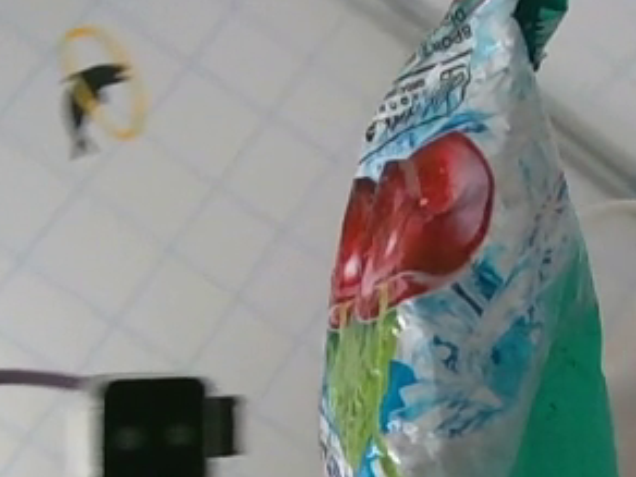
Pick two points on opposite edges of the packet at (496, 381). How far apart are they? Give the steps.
True size ≈ 3.6 cm
Edges: (320, 404), (599, 369)
Size in the image = √((599 - 320)² + (404 - 369)²) = 281 px
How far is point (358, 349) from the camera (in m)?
0.100
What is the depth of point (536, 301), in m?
0.098
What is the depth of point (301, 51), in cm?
83.9
